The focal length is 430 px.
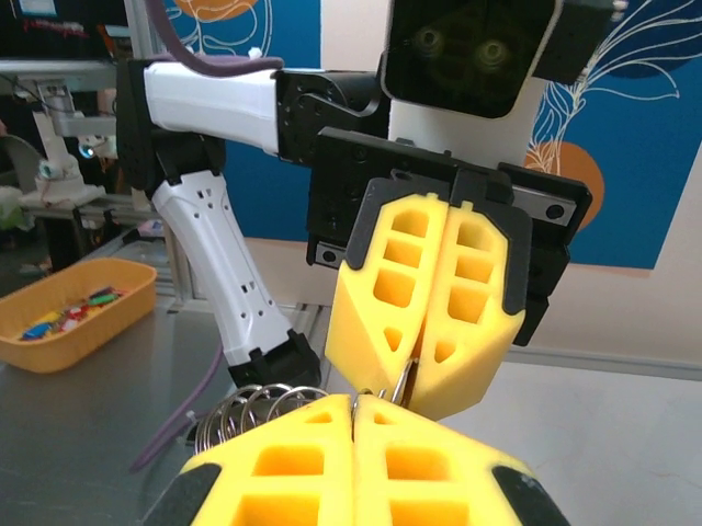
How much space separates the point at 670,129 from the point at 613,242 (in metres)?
0.175

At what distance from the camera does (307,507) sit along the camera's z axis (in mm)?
59

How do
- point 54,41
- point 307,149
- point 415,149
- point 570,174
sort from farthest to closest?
point 54,41, point 570,174, point 307,149, point 415,149

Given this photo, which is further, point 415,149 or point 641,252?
point 641,252

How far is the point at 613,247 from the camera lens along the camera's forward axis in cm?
67.2

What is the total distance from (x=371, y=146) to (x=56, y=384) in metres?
0.634

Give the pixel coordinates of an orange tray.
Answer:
[66, 319]

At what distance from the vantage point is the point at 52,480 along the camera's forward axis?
45.9 cm

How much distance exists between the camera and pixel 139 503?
44.0 centimetres

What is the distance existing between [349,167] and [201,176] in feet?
1.019

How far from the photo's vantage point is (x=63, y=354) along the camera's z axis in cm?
59.5

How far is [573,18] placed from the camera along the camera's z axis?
0.359 feet

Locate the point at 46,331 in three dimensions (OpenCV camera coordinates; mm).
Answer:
(-477, 108, 674)

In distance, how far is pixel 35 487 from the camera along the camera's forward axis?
1.483 feet

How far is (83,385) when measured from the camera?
586 millimetres

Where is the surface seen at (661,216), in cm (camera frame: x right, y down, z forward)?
(47.1, -7.0, 64.2)

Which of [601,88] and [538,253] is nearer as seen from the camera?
[538,253]

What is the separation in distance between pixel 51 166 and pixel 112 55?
553 millimetres
